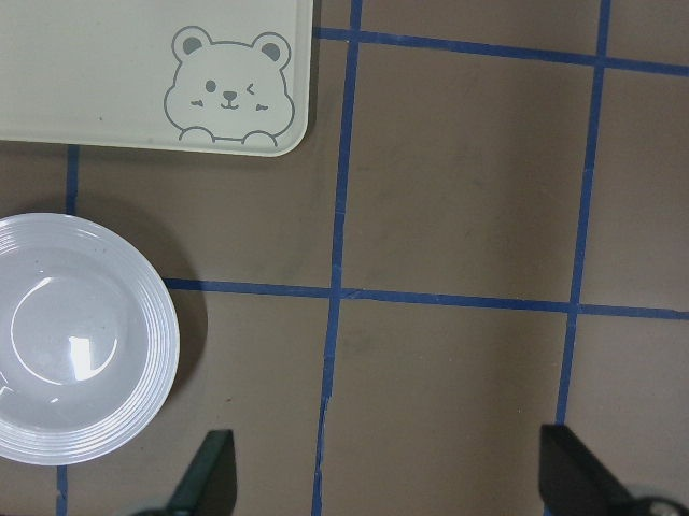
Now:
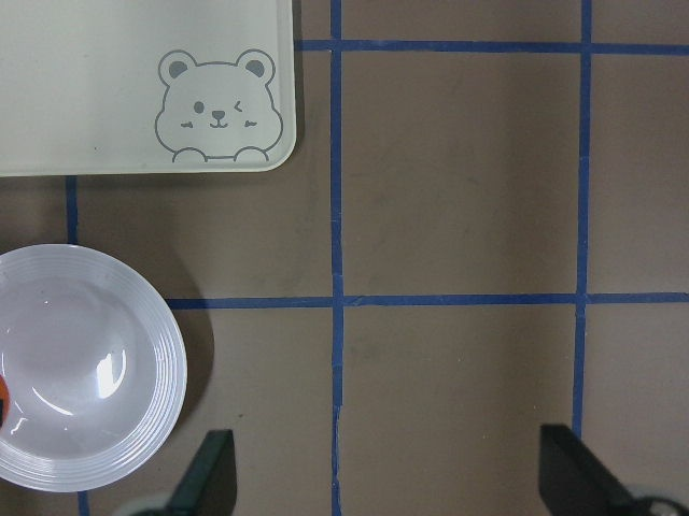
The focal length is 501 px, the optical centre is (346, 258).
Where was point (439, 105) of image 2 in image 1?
[452, 106]
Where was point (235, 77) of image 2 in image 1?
[250, 59]
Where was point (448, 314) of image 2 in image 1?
[443, 314]
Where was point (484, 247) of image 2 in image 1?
[484, 251]
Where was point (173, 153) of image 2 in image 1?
[181, 130]
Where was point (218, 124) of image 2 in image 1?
[228, 105]
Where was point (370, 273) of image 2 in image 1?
[370, 267]
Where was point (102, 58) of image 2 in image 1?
[115, 27]
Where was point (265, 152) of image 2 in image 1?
[274, 137]
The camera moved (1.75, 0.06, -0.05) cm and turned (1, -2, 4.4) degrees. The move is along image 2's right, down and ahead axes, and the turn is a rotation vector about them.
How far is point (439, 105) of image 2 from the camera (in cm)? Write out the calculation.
Same point in image 1: (452, 106)
Lens distortion: small
With the camera's turn undone = (452, 106) rotated by (-1, 2, -4.4) degrees = (458, 106)
Parallax in x = 458 − 439 = 19 px
Pixels from centre = 458 − 346 = 112 px
Depth = (focal length × move right − pixels from centre × move ahead) / parallax = (501 × 1.75 − 112 × (-0.05)) / 19 = (876.75 − (-5.6)) / 19 = 882.35 / 19 = 46.4 cm
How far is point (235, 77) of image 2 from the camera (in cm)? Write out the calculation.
Same point in image 1: (250, 59)
Lens distortion: small
With the camera's turn undone = (250, 59) rotated by (-1, 2, -4.4) degrees = (254, 77)
Parallax in x = 254 − 235 = 19 px
Pixels from centre = 254 − 346 = -92 px
Depth = (focal length × move right − pixels from centre × move ahead) / parallax = (501 × 1.75 − (-92) × (-0.05)) / 19 = (876.75 − 4.6) / 19 = 872.15 / 19 = 45.9 cm
